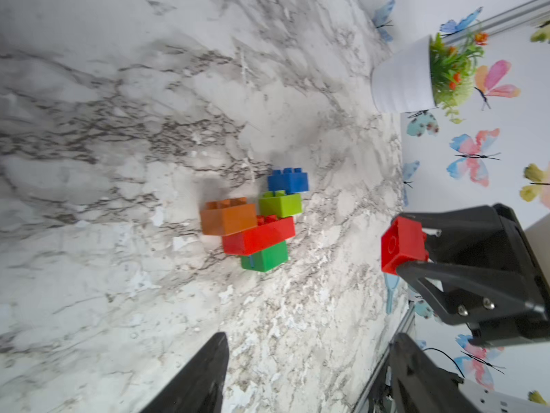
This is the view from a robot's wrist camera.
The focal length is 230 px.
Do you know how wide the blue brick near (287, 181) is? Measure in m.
I'd say 0.026 m.

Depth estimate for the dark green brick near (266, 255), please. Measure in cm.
Roughly 20.6 cm.

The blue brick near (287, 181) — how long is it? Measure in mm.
I'd guess 43 mm.

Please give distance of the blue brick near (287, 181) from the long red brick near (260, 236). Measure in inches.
Around 2.5 in, point to point.

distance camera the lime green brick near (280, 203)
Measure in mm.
I'd estimate 221 mm.

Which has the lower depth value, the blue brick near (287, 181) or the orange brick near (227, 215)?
The orange brick.

